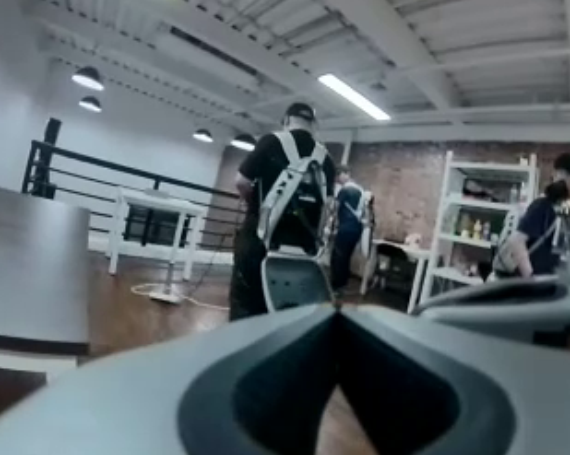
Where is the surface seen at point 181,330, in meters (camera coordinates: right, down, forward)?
(-0.710, 0.717, 1.904)

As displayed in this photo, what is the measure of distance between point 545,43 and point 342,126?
126.03 inches

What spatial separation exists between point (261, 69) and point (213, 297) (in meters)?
2.656

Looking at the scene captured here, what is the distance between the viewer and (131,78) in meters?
4.295

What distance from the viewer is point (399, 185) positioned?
372.5 cm

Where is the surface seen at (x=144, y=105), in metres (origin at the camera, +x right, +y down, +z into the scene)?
(-2.617, -2.106, 4.595)

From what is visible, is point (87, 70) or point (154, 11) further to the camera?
point (87, 70)

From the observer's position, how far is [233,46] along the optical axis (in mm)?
2813

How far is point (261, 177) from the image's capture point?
4.125ft

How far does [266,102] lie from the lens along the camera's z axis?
4.105 m

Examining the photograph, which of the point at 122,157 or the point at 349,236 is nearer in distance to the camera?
the point at 349,236

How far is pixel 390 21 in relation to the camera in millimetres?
1821

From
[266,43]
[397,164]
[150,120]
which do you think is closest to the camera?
[266,43]

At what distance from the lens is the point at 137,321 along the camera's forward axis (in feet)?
6.120

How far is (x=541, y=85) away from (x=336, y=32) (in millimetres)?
2395

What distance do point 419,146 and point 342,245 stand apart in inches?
72.79

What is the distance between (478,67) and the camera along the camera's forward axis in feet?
7.118

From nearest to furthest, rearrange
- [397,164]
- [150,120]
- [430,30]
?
[430,30]
[397,164]
[150,120]

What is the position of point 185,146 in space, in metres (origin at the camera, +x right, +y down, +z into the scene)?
(-1.834, -1.417, 4.858)

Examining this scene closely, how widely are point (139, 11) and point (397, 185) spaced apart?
13.782 ft

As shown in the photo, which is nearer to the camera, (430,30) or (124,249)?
(430,30)

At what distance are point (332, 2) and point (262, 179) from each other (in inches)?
58.86

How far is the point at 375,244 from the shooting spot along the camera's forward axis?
332.8 centimetres
